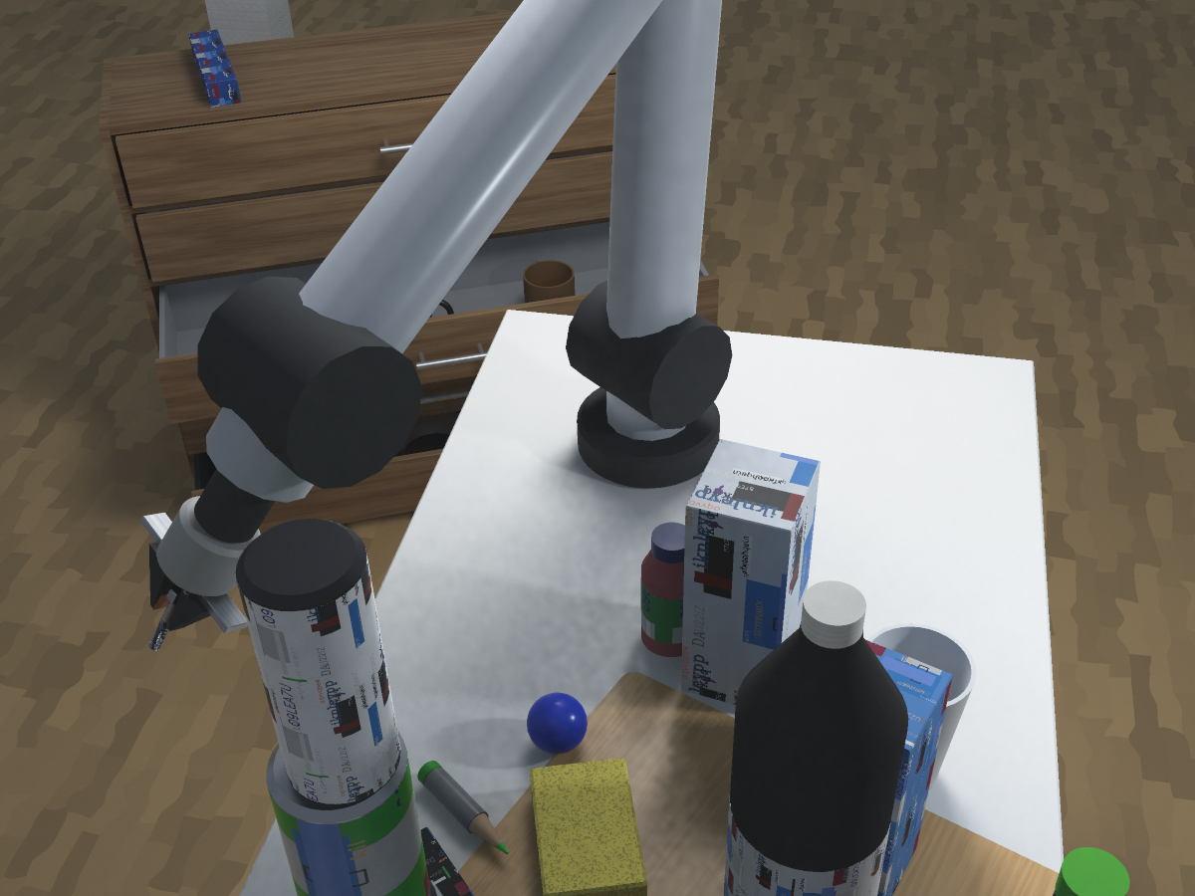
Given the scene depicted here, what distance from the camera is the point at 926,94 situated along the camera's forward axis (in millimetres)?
3450

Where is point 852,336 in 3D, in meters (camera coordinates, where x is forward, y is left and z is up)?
(2.651, -0.486, 0.213)

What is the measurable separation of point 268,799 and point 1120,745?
114.9 cm

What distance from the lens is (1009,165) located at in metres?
3.16

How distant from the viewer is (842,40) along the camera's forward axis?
3712mm

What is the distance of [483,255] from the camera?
228.0 cm

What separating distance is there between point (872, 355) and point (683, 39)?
1.522 feet

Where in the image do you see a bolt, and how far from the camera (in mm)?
(165,619), 958 mm

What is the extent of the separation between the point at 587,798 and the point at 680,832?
6.8 centimetres

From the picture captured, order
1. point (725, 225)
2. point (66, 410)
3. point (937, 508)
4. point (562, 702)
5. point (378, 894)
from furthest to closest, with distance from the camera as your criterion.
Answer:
point (725, 225)
point (66, 410)
point (937, 508)
point (562, 702)
point (378, 894)

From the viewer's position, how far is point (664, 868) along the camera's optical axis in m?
0.91

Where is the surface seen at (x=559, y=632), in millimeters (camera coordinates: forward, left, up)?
(1080, 30, -143)

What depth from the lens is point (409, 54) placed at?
6.997ft

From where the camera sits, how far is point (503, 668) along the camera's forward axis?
3.455 ft

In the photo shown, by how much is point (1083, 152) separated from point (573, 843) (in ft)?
8.94

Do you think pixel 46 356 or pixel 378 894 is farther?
pixel 46 356

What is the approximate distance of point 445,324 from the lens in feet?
6.74

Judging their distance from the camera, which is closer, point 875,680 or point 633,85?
point 875,680
